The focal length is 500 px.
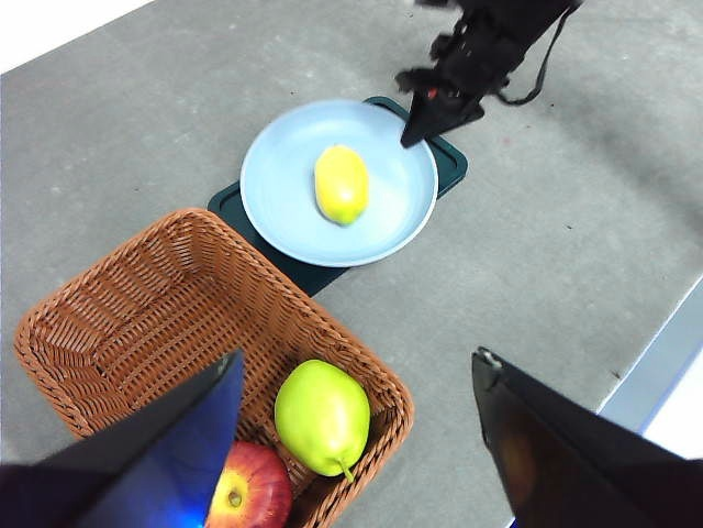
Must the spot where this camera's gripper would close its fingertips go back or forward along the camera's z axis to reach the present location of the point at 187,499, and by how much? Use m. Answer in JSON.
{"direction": "back", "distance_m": 0.036}

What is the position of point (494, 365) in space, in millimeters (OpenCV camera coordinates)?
(32, 24, 118)

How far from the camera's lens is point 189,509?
98 mm

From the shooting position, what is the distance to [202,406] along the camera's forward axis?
4.00 inches

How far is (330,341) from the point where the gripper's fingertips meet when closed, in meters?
0.285

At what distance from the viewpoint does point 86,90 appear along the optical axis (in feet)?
2.099

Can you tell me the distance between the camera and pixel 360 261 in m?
0.488

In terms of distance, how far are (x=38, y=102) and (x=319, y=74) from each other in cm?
35.4

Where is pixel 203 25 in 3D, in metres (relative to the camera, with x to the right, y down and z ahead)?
(-0.220, -0.337, 0.708)

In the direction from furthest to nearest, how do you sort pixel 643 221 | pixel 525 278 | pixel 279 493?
pixel 643 221
pixel 525 278
pixel 279 493

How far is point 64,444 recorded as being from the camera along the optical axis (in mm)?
423

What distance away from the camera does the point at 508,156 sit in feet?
1.944

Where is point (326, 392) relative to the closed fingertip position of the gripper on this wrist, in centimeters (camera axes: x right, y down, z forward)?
(-2.4, 6.7, 23.5)

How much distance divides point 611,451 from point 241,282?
41.5 cm

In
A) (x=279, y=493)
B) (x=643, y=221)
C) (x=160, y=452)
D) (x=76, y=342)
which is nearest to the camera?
(x=160, y=452)

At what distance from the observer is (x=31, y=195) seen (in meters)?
0.556

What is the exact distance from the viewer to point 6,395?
44.3cm

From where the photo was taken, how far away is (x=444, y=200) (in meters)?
0.559

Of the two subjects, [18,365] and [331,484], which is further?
[18,365]

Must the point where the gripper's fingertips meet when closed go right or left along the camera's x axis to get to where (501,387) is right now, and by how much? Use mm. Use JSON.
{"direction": "right", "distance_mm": 31}

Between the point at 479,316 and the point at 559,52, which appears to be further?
the point at 559,52

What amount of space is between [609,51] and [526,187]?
286 millimetres

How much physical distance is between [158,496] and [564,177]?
1.891 ft

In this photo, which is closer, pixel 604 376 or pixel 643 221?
pixel 604 376

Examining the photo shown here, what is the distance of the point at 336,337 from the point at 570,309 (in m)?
0.242

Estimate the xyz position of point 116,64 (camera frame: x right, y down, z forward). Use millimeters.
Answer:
(-322, -266, 665)

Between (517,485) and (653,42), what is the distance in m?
0.794
